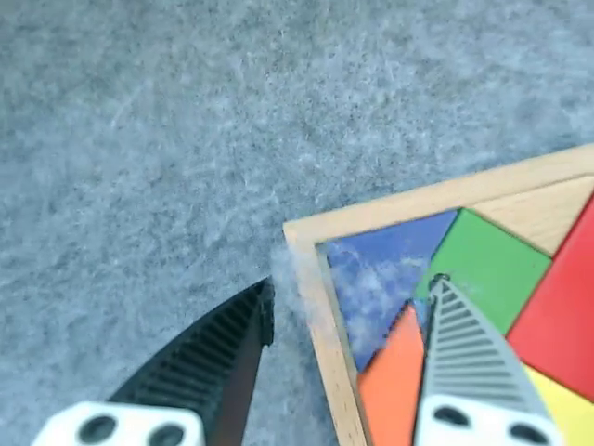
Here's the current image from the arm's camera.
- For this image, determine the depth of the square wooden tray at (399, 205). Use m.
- Around 0.146m
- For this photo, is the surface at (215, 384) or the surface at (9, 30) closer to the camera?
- The surface at (215, 384)
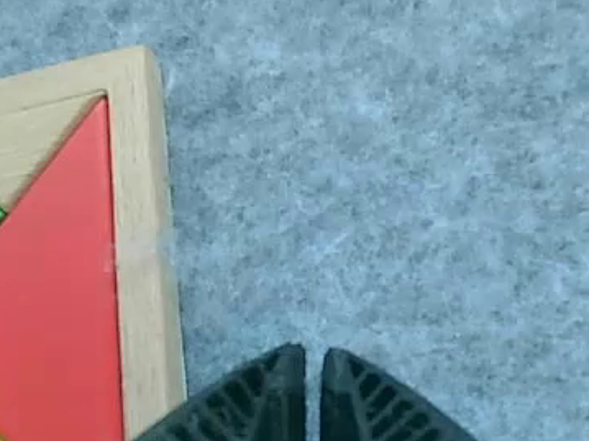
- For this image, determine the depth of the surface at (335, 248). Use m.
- Around 0.158m
